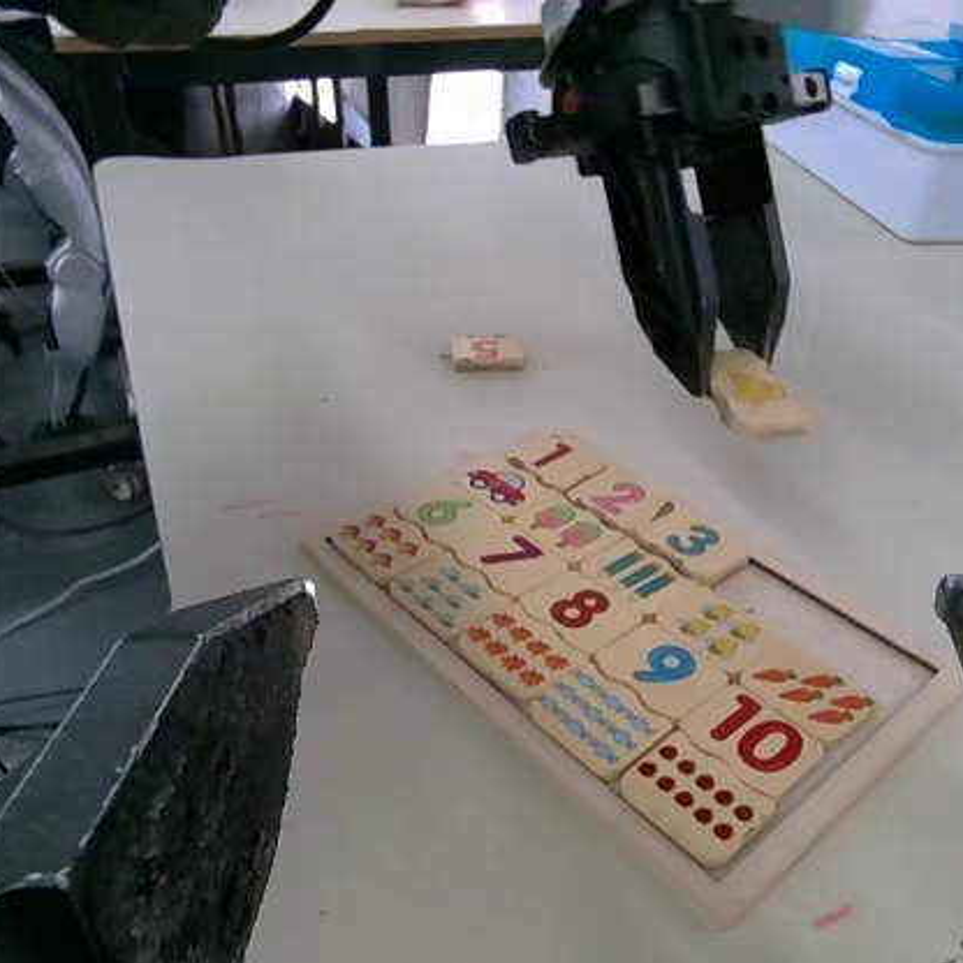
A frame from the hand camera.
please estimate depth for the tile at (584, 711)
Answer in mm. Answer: 268 millimeters
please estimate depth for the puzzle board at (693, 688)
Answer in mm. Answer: 277 millimeters
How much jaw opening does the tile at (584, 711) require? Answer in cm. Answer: 3.3 centimeters
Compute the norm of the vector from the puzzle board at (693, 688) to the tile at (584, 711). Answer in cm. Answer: 3.5 centimeters
